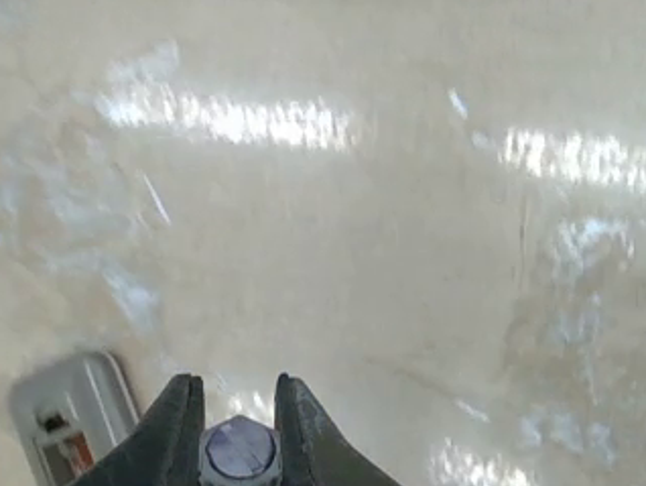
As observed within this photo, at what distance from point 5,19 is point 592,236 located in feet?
0.787

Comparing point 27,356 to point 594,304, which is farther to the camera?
point 27,356

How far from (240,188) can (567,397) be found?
0.130 meters

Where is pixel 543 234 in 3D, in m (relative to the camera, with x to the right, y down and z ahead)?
(0.068, -0.002, 0.256)

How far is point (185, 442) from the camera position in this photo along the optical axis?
0.105 metres

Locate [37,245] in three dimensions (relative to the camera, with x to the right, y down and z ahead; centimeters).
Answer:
(-11.6, 0.1, 31.6)

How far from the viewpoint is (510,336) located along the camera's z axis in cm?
25.8

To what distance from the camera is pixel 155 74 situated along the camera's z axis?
0.299 meters

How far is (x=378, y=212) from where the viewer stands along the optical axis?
0.272m

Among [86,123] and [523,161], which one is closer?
[523,161]

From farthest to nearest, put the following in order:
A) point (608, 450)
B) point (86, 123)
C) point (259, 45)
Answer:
point (86, 123) > point (259, 45) > point (608, 450)

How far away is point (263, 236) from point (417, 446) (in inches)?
3.52

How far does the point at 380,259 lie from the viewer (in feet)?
0.891

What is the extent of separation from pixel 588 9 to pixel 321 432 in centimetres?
19.0

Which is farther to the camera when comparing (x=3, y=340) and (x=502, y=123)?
(x=3, y=340)

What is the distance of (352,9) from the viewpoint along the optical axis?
27.6 centimetres

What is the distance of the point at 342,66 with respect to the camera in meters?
0.276

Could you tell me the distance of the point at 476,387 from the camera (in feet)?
0.857

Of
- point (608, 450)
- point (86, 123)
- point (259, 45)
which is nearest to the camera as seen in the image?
point (608, 450)

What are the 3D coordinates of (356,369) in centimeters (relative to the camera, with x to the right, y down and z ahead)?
(1.1, 4.3, 27.4)

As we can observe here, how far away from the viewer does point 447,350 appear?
0.264 meters

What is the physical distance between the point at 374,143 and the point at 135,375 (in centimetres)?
12.6

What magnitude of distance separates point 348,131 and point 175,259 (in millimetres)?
79
